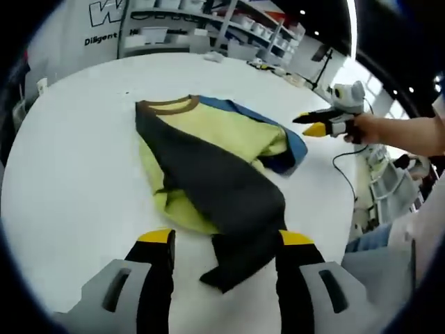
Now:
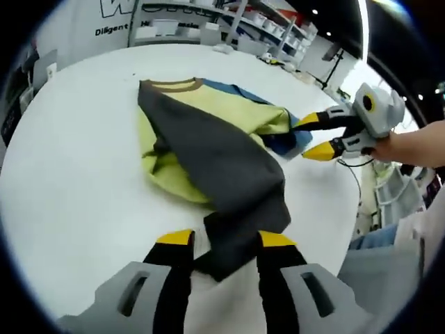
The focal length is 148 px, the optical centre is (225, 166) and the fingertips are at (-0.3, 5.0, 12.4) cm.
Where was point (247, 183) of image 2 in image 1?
[250, 208]
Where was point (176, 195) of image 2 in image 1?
[190, 229]
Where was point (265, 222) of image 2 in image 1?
[267, 243]
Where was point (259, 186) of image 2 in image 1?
[261, 211]
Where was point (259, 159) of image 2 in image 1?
[262, 187]
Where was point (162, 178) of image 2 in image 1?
[175, 214]
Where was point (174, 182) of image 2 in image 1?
[186, 217]
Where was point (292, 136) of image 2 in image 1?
[290, 154]
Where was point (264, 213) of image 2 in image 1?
[266, 236]
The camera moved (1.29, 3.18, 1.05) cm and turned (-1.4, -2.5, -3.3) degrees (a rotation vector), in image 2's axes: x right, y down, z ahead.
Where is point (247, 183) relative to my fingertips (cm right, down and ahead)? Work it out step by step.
Same point in image 1: (250, 208)
Lens distortion: too large to triangulate
Depth ≈ 13.9 cm
Right of the camera = (x - centre x) * depth / focal length = (247 - 225) * 13.9 / 148 = 2.1 cm
Down from the camera = (y - centre y) * depth / focal length = (183 - 166) * 13.9 / 148 = 1.6 cm
From the fingertips = (right, down, depth) - fingertips = (2.1, 1.6, 13.9) - (-0.3, 5.0, 12.4) = (2.4, -3.4, 1.5) cm
Between the fingers? no
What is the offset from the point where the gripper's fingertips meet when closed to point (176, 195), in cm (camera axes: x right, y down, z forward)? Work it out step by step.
Same point in image 1: (190, 229)
Lens distortion: too large to triangulate
Depth ≈ 14.5 cm
Right of the camera ≈ -5.1 cm
Down from the camera ≈ 3.0 cm
From the fingertips = (right, down, depth) - fingertips = (-5.1, 3.0, 14.5) - (-0.3, 5.0, 12.4) = (-4.8, -2.0, 2.1) cm
Between the fingers? no
